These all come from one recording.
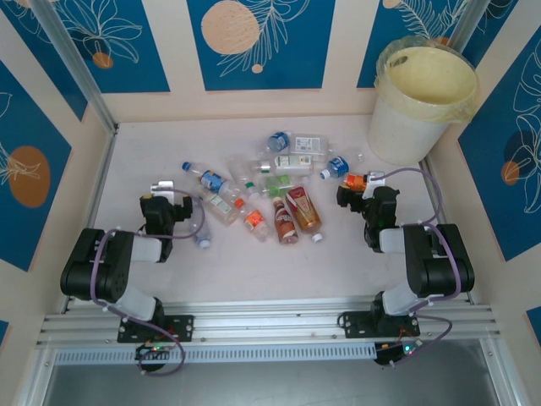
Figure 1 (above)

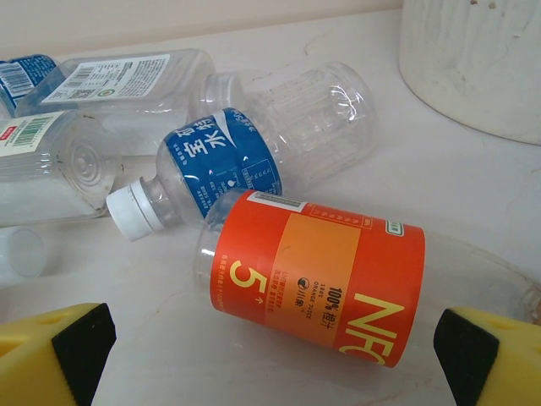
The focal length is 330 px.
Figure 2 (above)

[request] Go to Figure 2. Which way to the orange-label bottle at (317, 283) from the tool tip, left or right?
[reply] Looks like right.
